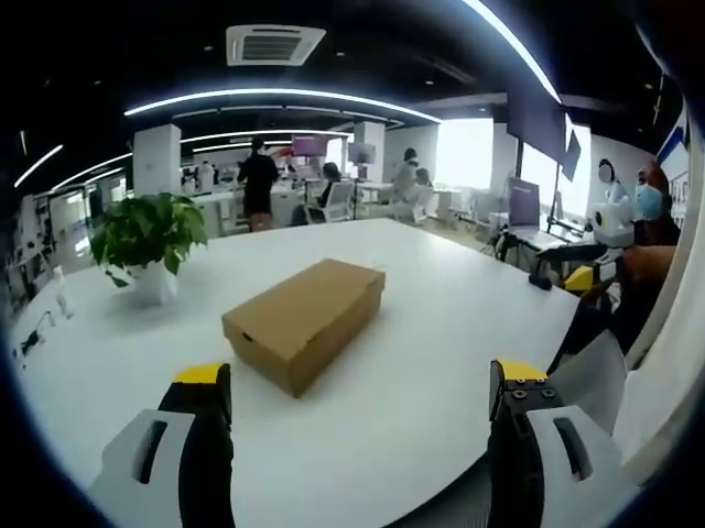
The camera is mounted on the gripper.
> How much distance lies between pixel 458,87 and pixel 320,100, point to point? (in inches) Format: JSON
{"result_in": 118.9}
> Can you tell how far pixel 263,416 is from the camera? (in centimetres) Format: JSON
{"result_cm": 25.4}
